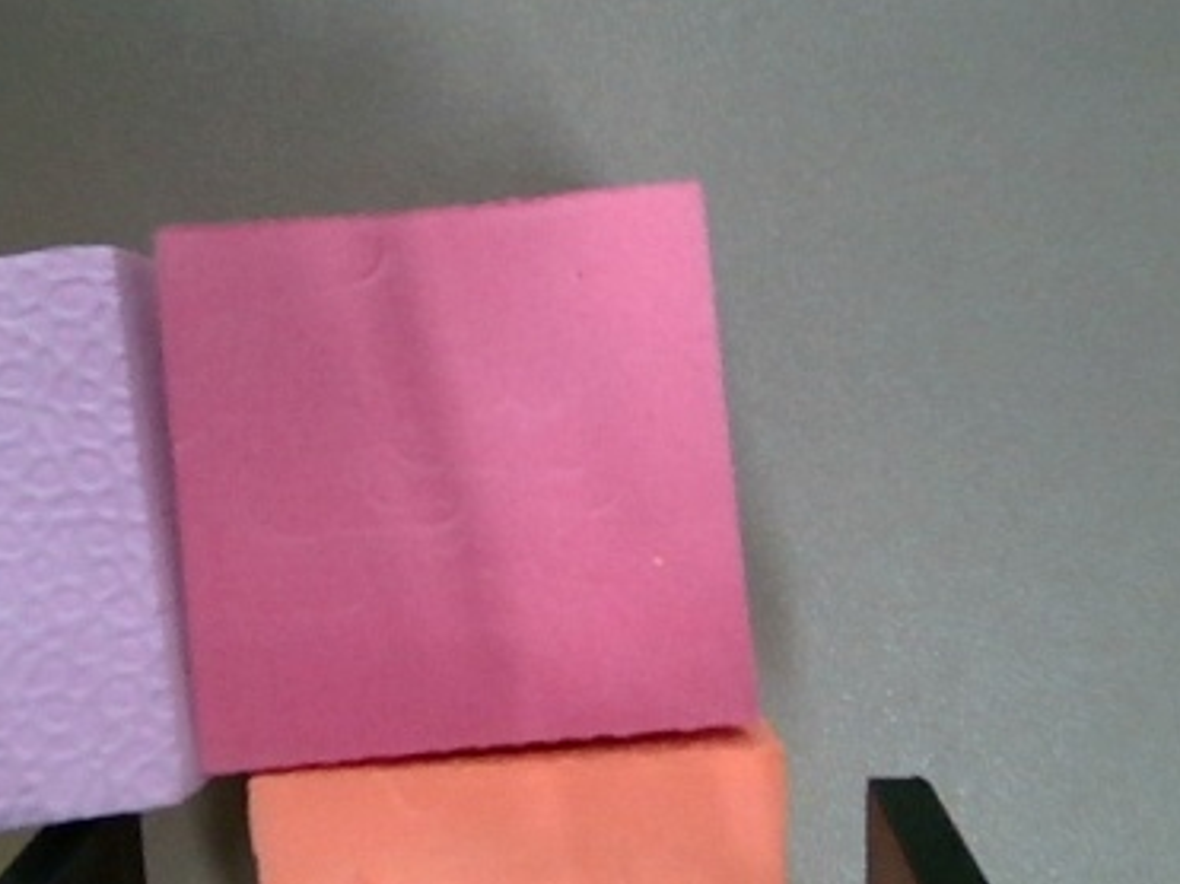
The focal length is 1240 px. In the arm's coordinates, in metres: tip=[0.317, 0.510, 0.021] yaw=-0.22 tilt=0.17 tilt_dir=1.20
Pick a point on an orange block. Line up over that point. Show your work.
Orange block: pixel (520, 876)
Where the gripper would land: (508, 799)
Offset right in the image ≈ 0.002 m
Offset up in the image ≈ 0.003 m
Image right, in the arm's axes = (cos(yaw), sin(yaw)) = (cos(-0.22), sin(-0.22)) = (0.976, -0.218)
Image up, in the arm's axes = (-sin(yaw), cos(yaw)) = (0.218, 0.976)
Move = offset right × image right + offset up × image up = 0.002 × (0.976, -0.218) + 0.003 × (0.218, 0.976) = (0.003, 0.002) m
Goal = tip + move = (0.317, 0.510) + (0.003, 0.002) = (0.320, 0.512) m
Distance to move = √(0.003² + 0.002²) = 0.004 m
Lined up before moving (within 0.02 m)? 0.004 < 0.02, so yes
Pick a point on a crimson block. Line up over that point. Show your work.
Crimson block: pixel (443, 475)
Where the gripper would land: (508, 799)
Offset right in the image ≈ -0.005 m
Offset up in the image ≈ 0.045 m
Image right, in the arm's axes = (cos(yaw), sin(yaw)) = (cos(-0.22), sin(-0.22)) = (0.976, -0.218)
Image up, in the arm's axes = (-sin(yaw), cos(yaw)) = (0.218, 0.976)
Move = offset right × image right + offset up × image up = -0.005 × (0.976, -0.218) + 0.045 × (0.218, 0.976) = (0.005, 0.045) m
Goal = tip + move = (0.317, 0.510) + (0.005, 0.045) = (0.322, 0.555) m
Distance to move = √(0.005² + 0.045²) = 0.045 m
Lined up before moving (within 0.02 m)? 0.045 ≥ 0.02, so no
